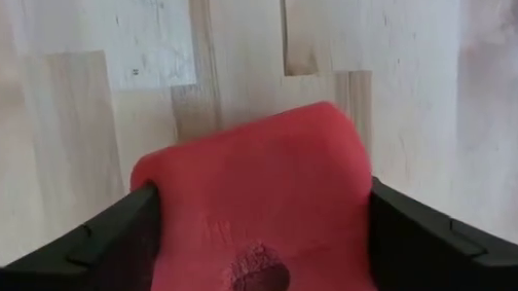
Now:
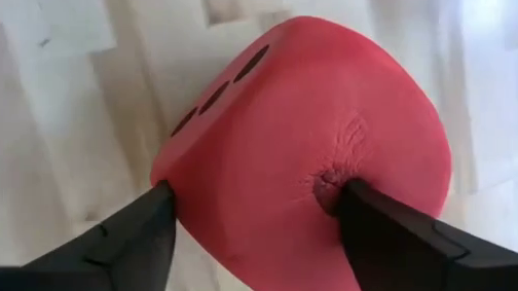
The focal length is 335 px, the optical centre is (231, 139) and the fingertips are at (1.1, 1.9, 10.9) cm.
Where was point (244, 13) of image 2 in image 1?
[320, 70]
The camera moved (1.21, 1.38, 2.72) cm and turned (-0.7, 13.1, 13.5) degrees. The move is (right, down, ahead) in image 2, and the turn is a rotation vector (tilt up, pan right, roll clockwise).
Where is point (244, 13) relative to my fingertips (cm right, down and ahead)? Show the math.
In image 1: (320, 70)
Lens distortion: small
Without the rotation = (320, 70) rotated by (0.7, -13.1, -13.5) degrees = (224, 58)
Parallax in y = 58 - 13 = 45 px
Pixels from centre = 58 - 139 = -81 px
Depth = (focal length * move down - pixels from centre * move ahead) / parallax = (335 * 1.38 - (-81) * 2.72) / 45 = (462.3 - (-220.32)) / 45 = 682.62 / 45 = 15.2 cm
Right of the camera = (x - centre x) * depth / focal length = (244 - 231) * 15.2 / 335 = 0.6 cm
Down from the camera = (y - centre y) * depth / focal length = (13 - 139) * 15.2 / 335 = -5.7 cm
From the fingertips = (right, down, depth) - fingertips = (0.6, -5.7, 15.2) - (1.1, 1.9, 10.9) = (-0.5, -7.6, 4.3) cm
If I closed now, would that point be between the fingertips? no
